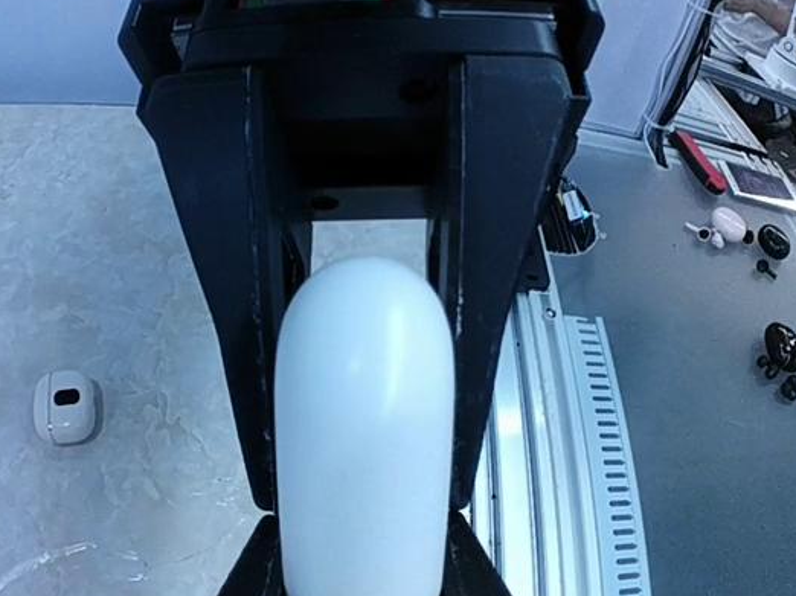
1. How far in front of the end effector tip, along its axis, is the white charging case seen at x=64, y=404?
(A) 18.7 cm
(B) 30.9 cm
A
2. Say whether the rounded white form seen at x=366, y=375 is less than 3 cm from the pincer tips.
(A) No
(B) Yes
A
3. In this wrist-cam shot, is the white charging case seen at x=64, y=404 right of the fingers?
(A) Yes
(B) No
B
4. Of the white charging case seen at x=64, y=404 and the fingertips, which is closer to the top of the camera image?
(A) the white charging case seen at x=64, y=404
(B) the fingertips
A
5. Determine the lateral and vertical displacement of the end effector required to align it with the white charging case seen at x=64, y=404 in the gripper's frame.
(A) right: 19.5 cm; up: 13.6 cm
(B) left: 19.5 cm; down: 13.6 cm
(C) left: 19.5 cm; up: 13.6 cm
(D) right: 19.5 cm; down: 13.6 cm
B
